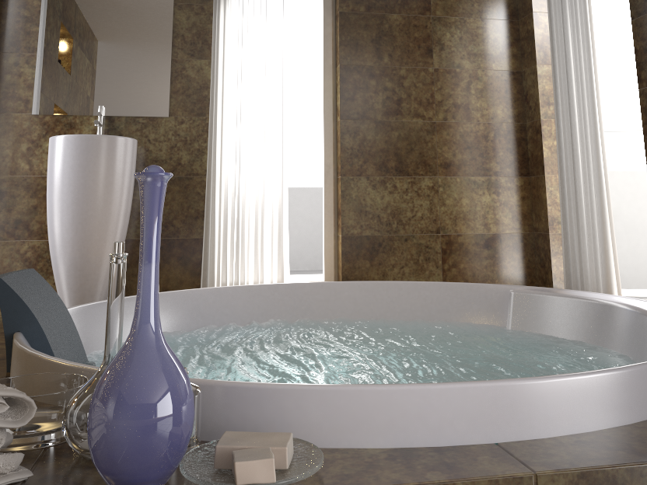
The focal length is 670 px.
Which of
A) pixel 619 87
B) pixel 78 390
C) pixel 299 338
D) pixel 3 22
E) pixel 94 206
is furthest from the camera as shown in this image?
pixel 619 87

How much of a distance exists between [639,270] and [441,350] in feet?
8.39

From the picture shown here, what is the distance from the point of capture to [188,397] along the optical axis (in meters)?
0.97

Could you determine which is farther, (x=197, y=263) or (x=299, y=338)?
(x=197, y=263)

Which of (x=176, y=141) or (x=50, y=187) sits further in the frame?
(x=176, y=141)

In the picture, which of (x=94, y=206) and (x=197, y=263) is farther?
(x=197, y=263)

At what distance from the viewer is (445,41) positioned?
4294mm

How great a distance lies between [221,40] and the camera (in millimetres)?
4027

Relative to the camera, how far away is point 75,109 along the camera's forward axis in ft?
12.8

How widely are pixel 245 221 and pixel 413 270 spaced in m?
1.08

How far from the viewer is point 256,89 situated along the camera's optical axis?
405 cm

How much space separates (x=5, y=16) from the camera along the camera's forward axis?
3.81 meters

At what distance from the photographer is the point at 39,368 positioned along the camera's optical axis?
4.54 ft

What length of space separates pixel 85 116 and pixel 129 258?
86cm

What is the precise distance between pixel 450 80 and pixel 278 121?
1.18 m

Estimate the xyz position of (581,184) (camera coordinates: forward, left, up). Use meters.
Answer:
(3.76, -1.44, 0.32)

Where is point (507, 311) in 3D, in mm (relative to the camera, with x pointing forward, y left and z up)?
(2550, -665, -239)

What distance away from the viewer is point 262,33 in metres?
4.07

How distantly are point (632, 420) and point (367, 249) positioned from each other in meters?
3.06

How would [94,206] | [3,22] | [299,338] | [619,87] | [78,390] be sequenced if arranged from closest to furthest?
[78,390], [299,338], [94,206], [3,22], [619,87]

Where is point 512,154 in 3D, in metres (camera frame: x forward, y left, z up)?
(4.40, -1.24, 0.57)

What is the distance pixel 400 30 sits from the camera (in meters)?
4.24

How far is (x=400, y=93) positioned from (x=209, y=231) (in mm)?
1469
